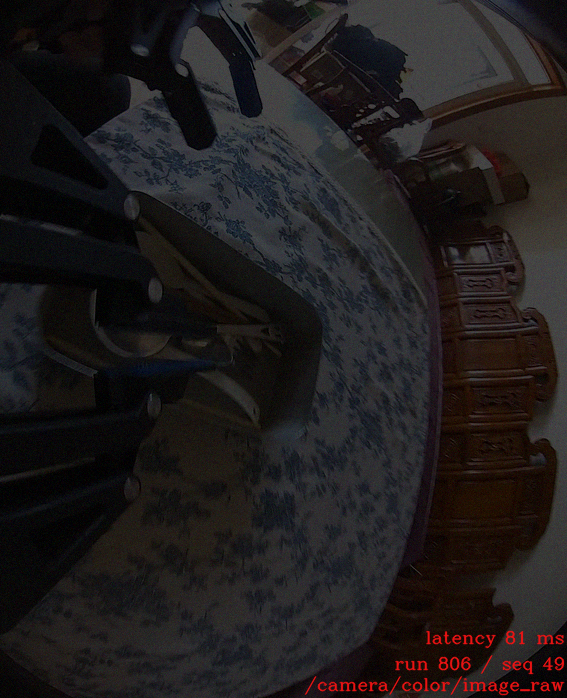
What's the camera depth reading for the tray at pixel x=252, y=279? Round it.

22 centimeters

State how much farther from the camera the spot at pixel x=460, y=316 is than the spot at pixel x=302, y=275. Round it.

88 centimeters

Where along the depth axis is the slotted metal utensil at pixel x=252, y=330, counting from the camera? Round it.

24 centimeters

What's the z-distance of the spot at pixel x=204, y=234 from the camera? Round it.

18 centimeters

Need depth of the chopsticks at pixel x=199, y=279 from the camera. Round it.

21 centimeters

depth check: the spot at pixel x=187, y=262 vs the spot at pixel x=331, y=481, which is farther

The spot at pixel x=331, y=481

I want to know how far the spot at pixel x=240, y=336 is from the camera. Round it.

23 centimeters

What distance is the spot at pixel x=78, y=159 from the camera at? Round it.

4 centimeters

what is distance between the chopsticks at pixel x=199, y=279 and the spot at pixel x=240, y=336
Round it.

6 centimeters

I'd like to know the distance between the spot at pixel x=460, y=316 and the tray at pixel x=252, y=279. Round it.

145 centimeters

